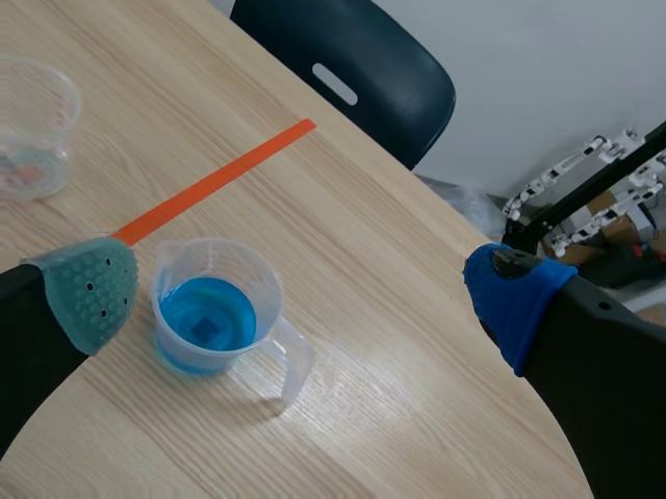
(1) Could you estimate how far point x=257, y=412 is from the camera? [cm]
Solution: 34.3 cm
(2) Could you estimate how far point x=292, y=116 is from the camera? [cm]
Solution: 56.2 cm
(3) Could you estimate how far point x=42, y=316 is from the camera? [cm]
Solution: 8.2 cm
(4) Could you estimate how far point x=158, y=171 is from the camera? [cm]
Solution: 42.4 cm
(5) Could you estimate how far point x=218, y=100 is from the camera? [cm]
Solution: 51.6 cm
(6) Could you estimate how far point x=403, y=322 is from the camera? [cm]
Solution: 46.0 cm
